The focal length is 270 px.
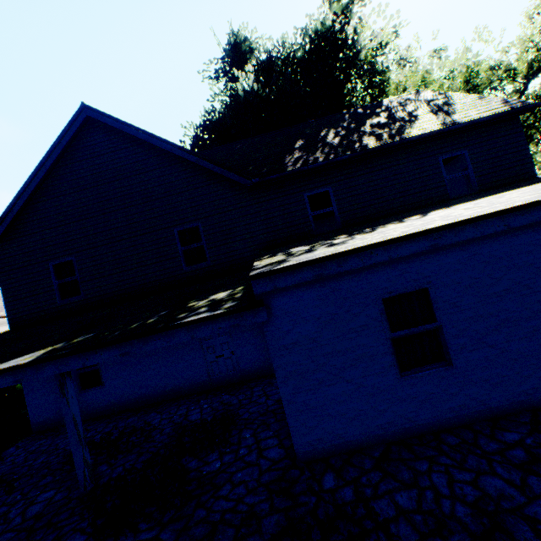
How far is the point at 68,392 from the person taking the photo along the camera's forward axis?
18.4ft

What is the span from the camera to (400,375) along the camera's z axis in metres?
4.77

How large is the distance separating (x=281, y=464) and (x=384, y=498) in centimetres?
187

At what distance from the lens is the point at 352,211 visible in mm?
9867

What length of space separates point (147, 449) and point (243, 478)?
330 centimetres

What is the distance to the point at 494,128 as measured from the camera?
9.71m

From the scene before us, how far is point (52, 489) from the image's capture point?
6031 millimetres

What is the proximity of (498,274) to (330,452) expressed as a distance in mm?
4325

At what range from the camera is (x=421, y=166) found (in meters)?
9.80

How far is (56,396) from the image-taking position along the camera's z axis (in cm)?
1019

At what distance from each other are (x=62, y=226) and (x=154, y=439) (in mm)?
8492

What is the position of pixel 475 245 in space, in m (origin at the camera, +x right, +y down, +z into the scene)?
(3.63, -0.44, 4.79)

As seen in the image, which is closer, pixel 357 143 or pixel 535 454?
pixel 535 454

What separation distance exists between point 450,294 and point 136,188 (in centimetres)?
1053

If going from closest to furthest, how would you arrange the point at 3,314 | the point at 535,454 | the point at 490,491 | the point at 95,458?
the point at 490,491 < the point at 535,454 < the point at 95,458 < the point at 3,314

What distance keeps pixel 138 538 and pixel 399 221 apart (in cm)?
796

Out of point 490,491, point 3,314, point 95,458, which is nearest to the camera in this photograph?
point 490,491

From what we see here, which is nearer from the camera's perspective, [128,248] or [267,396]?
[267,396]

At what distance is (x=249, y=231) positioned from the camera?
1002 cm

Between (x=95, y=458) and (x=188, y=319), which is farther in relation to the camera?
(x=95, y=458)

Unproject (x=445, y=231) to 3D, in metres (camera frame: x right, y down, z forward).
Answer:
(3.09, -0.69, 4.76)

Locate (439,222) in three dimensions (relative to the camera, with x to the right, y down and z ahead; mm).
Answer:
(3113, -877, 4969)

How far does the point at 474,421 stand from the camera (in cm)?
470
